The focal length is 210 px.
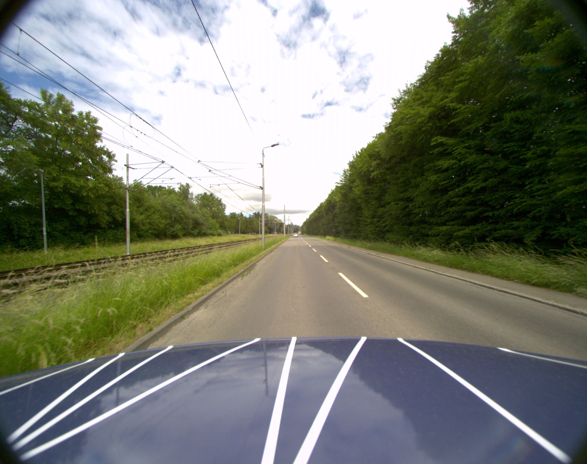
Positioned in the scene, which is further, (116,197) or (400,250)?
(116,197)

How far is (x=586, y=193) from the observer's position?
5.98 m

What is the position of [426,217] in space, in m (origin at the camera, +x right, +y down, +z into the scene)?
(9.61, -1.24, 14.99)

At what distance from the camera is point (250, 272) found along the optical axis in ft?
29.8

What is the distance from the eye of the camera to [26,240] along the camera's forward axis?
1588cm

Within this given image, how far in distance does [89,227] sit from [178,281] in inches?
935

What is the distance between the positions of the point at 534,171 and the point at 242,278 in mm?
11957

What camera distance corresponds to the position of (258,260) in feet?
40.5

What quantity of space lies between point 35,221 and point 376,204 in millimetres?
29043

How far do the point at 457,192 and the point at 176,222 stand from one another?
4391 centimetres

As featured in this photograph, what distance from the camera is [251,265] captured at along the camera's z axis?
10.4 m

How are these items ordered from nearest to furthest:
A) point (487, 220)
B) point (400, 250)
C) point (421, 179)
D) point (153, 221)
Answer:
point (487, 220)
point (421, 179)
point (400, 250)
point (153, 221)

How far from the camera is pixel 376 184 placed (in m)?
22.2

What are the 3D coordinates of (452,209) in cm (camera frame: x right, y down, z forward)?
(932, -148, 1215)

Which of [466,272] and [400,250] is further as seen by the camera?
[400,250]

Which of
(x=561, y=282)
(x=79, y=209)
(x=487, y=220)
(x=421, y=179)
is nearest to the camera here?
(x=561, y=282)

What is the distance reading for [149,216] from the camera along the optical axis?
29800mm

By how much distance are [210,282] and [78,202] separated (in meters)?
24.3

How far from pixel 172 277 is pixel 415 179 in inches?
632

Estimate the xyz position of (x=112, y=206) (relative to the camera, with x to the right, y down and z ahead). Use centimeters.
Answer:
(-1970, -303, 2230)

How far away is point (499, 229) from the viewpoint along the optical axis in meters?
9.28

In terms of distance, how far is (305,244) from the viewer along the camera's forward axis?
27901mm

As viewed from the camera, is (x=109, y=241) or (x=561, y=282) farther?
(x=109, y=241)
